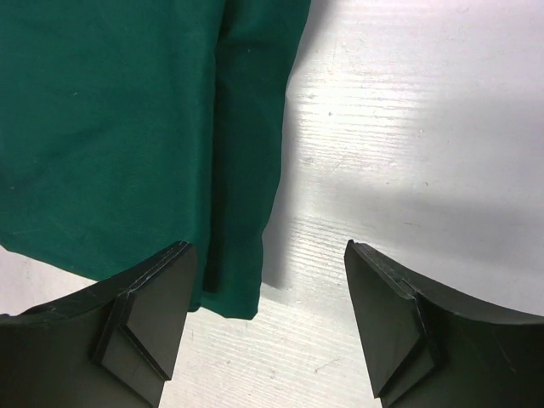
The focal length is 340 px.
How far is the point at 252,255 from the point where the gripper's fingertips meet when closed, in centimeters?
5.0

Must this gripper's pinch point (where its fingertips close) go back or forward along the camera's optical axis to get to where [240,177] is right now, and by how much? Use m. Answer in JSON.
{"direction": "forward", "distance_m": 0.034}

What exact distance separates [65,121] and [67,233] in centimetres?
7.4

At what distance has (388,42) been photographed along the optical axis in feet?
0.565

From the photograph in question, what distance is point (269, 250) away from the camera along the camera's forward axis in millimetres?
223

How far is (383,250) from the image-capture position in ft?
0.631

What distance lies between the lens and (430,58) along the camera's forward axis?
166mm

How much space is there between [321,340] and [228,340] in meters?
0.074

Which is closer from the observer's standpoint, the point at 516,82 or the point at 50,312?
the point at 50,312

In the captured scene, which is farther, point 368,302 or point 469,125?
point 469,125

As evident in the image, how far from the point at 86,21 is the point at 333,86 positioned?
15.3 centimetres

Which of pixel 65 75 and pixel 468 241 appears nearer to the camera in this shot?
pixel 468 241

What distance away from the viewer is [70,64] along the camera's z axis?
20.9cm

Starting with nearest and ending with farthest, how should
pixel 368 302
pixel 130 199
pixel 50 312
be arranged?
pixel 50 312 < pixel 368 302 < pixel 130 199

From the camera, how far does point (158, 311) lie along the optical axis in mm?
104

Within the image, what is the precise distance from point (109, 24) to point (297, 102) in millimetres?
119

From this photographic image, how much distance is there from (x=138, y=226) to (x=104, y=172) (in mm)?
40

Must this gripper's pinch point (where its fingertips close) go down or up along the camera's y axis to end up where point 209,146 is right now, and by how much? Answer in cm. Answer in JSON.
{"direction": "up", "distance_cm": 4.7}

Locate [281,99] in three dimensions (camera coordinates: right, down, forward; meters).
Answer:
(0.007, -0.061, 0.195)

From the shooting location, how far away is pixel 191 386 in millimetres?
275

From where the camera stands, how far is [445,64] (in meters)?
0.164

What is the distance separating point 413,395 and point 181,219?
0.137 m

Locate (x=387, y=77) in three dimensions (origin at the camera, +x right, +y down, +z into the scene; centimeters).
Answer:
(6.2, -6.6, 17.5)

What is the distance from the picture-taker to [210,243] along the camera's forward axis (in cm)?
18.6

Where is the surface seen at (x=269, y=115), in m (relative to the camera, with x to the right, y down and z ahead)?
(-0.001, -0.049, 0.186)

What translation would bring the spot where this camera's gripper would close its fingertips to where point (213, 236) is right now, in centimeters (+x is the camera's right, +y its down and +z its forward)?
(-2.8, 0.0, 3.7)

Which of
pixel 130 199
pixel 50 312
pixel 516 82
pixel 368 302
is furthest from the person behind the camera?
pixel 130 199
